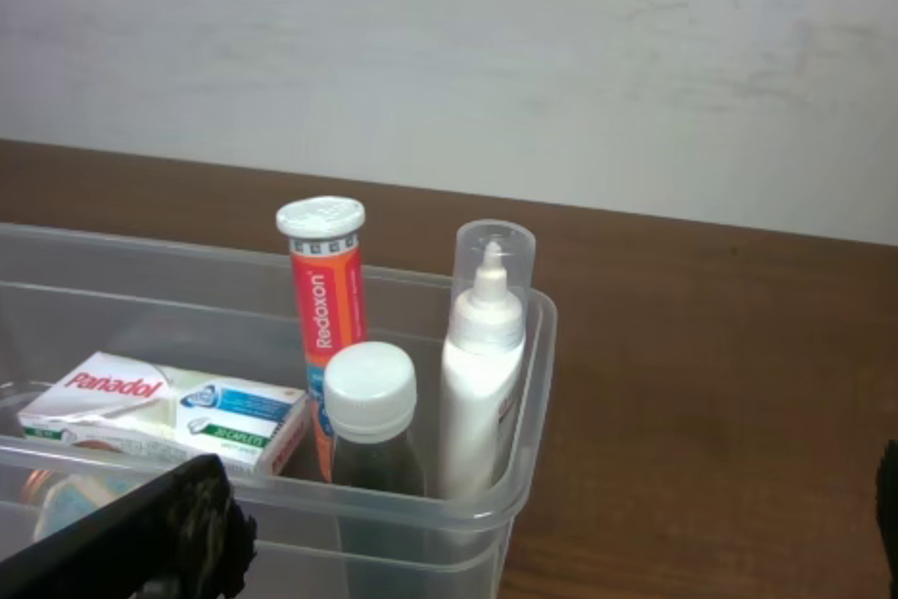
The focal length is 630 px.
**Along the approach axis only, how far from the fingertips to the container @ x=39, y=294? Answer in a sentence.**
Ignoring sideways offset, the container @ x=39, y=294 is ahead of the fingertips along the tool axis by 21.4 cm.

**The white bottle on the left side of the tool?**
yes

**Horizontal alignment with the container @ x=39, y=294 requires moving which way, left or right? Answer in a sentence.**
To reach the container @ x=39, y=294, the hand has to go left.

**camera to the white bottle distance pls
Answer in a sentence.**
The camera is separated from the white bottle by 23.9 cm.

